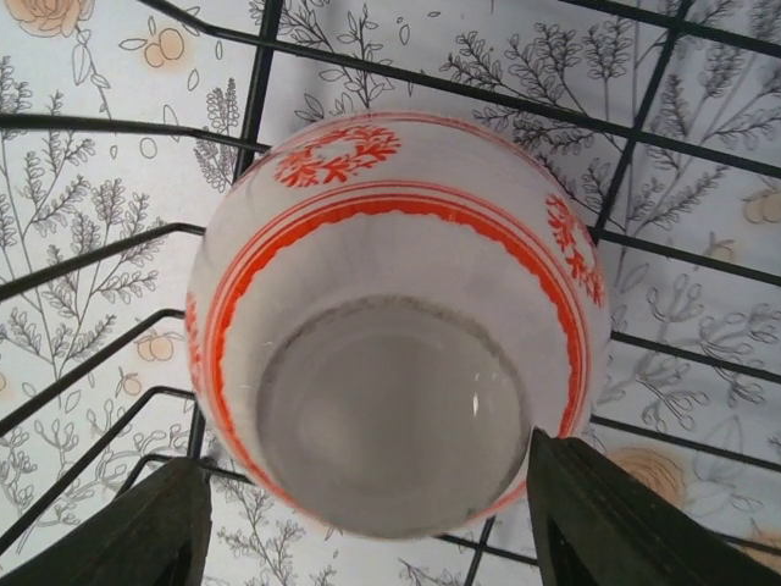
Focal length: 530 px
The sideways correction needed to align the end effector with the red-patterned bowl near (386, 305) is 0.003 m to the right.
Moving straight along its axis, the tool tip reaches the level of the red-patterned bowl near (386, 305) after 0.008 m.
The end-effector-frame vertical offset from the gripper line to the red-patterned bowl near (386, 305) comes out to 0.032 m up.
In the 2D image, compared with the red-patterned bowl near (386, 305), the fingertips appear lower.
